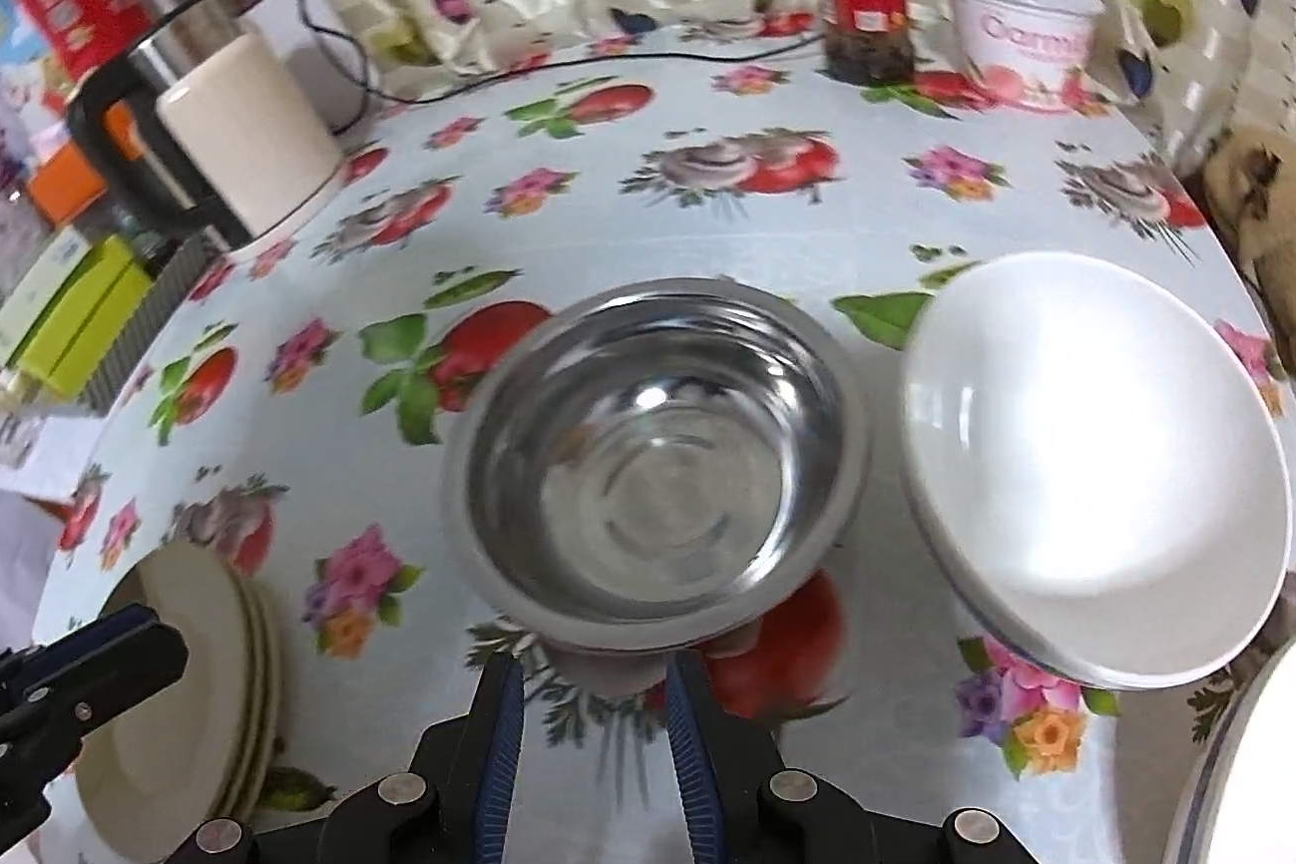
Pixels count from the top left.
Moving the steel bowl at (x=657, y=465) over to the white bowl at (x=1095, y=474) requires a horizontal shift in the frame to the right.
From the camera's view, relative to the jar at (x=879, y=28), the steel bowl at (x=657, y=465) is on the left.
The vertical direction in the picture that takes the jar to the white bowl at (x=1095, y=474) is down.
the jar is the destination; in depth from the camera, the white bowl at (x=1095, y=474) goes farther
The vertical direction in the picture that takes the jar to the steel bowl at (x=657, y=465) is down.
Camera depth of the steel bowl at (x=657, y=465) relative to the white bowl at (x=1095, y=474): farther.
